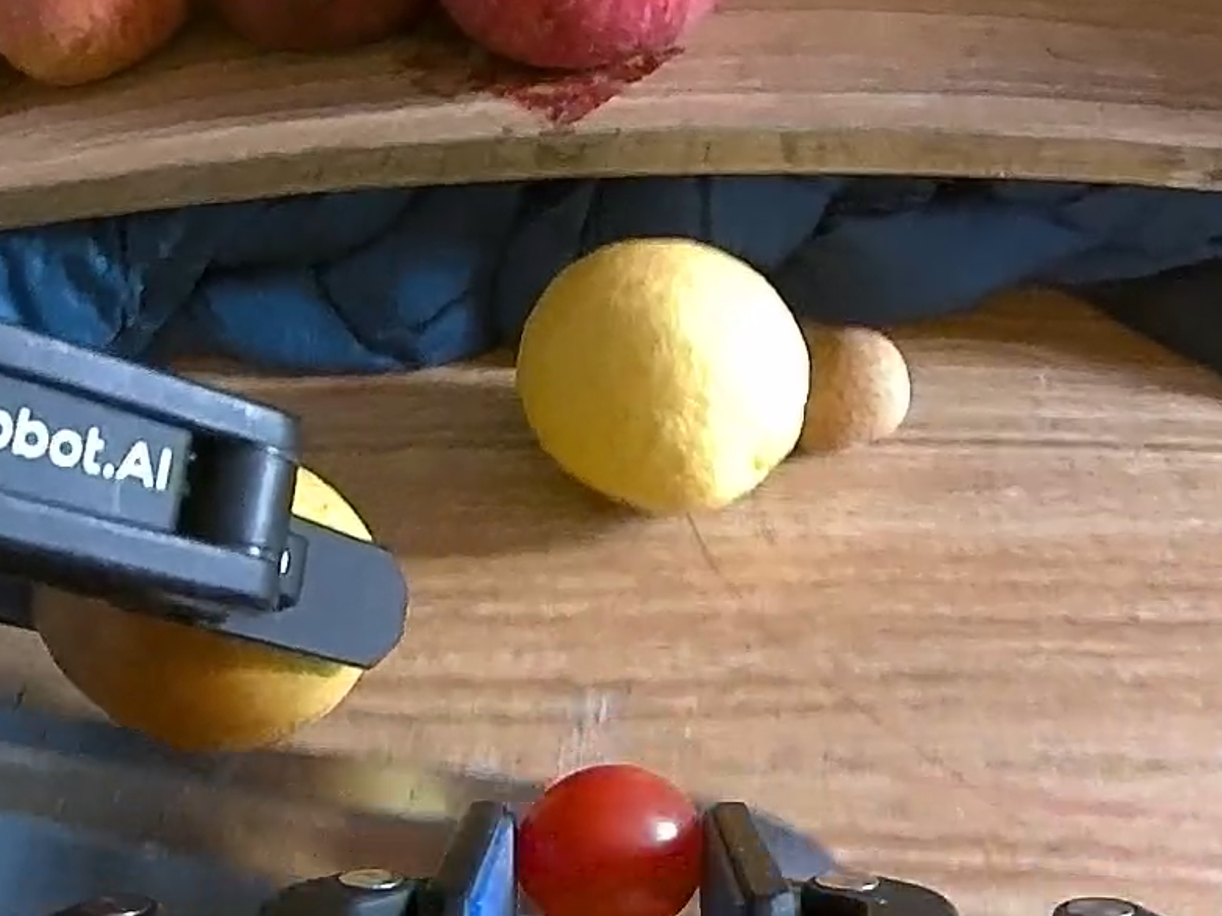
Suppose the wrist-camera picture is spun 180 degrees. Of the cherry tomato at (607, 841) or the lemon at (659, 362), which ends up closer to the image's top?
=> the cherry tomato
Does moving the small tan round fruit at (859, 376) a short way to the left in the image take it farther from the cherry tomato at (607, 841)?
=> no
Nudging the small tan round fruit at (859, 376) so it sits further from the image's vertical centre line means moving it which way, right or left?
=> right
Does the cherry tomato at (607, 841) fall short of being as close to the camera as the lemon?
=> no
